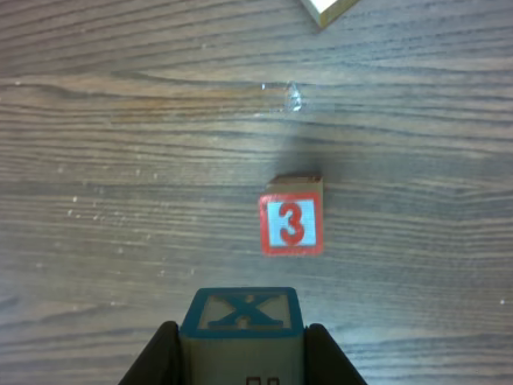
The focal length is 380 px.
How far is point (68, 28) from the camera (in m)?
0.247
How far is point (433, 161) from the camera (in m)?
0.220
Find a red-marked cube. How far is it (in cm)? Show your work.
Position in the image: (289, 204)
Endpoints: (260, 216), (322, 215)
Span in pixels = √((322 − 260)² + (216 − 215)²) = 62 px
Physical span ≈ 2.9 cm
Distance = focal length × physical span ÷ span in pixels = 380 × 2.9 ÷ 62 = 17.8 cm
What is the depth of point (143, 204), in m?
0.260
